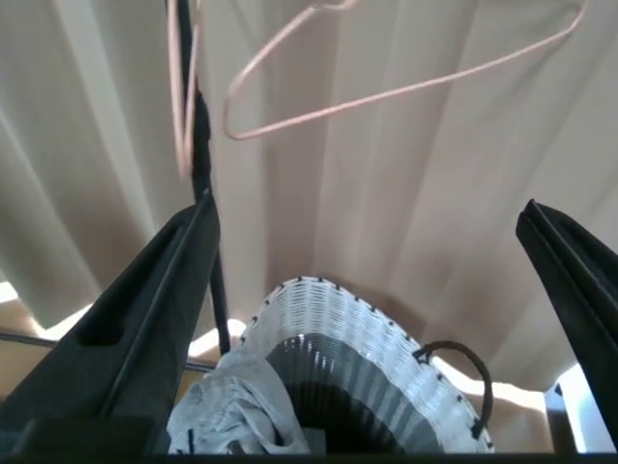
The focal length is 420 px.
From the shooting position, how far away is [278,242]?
82.3 cm

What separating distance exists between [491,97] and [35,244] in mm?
961

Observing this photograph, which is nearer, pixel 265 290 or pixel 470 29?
pixel 470 29

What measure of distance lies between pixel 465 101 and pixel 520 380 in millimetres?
863

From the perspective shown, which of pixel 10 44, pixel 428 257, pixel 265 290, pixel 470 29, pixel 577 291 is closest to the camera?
pixel 577 291

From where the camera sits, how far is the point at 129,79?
0.595 meters

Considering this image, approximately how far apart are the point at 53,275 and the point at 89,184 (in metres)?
0.348

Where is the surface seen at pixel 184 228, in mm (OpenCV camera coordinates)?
(-50, -1, 175)

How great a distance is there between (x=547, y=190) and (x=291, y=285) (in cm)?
45.3

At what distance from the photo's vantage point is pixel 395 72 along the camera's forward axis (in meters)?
0.538

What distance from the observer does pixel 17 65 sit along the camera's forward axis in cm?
63.1

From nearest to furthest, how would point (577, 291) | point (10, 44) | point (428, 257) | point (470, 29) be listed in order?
1. point (577, 291)
2. point (470, 29)
3. point (10, 44)
4. point (428, 257)

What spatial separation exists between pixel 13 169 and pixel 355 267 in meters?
0.673

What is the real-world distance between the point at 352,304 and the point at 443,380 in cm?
19.9

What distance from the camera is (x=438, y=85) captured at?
21.31 inches

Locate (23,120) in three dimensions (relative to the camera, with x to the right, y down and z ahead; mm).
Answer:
(-440, -173, 685)

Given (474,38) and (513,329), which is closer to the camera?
(474,38)

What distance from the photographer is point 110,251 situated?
949 mm

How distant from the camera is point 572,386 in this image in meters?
1.022

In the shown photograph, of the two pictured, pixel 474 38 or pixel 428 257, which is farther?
pixel 428 257

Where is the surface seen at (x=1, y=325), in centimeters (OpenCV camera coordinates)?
(-79.7, 24.4, 115.3)

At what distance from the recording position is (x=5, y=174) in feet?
2.730

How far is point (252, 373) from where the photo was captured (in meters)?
0.576
